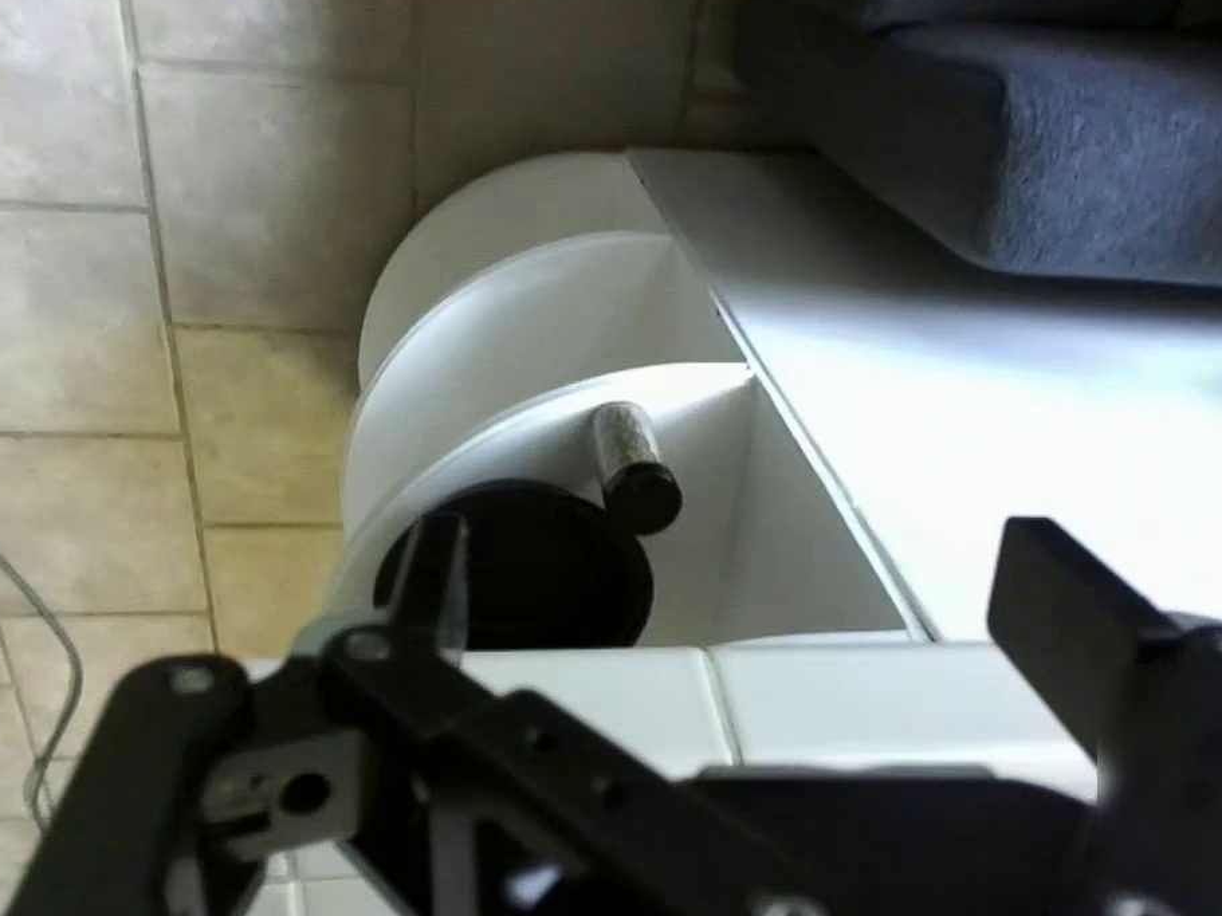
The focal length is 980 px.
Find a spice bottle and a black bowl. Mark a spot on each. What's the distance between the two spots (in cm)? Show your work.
Spice bottle: pixel (633, 467), depth ≈ 55.9 cm
Black bowl: pixel (550, 578), depth ≈ 69.0 cm
Difference in the image plane ≈ 9.3 cm
Depth difference = 69.0 − 55.9 = 13.1 cm
Straight-line distance = √(difference in the image plane² + depth difference²) = √(9.3² + 13.1²) = 16.1 cm
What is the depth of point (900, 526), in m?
0.49
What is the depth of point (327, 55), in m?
1.08
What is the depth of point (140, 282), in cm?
119.9
